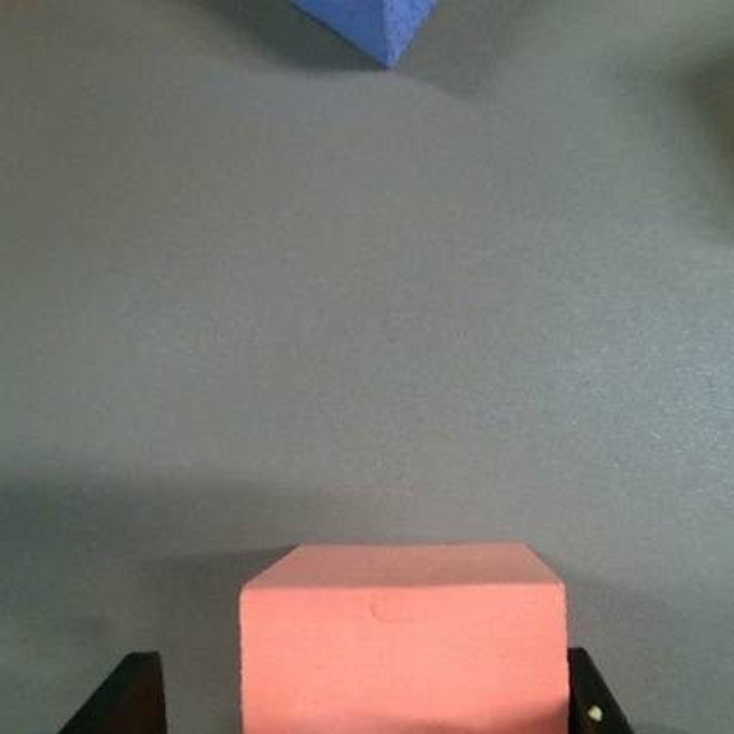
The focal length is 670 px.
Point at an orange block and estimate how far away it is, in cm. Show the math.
Pixel: (405, 667)
Endpoints: (242, 688), (568, 685)
Size in the image = √((568 - 242)² + (688 - 685)²) = 326 px
True size ≈ 6.0 cm
Depth = focal length × true size / size in the image = 670 × 6.0 / 326 = 12.3 cm
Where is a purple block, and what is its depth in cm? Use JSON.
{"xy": [378, 26], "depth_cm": 17.6}
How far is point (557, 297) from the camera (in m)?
0.188
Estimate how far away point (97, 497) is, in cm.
18.9
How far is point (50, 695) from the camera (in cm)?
18.6
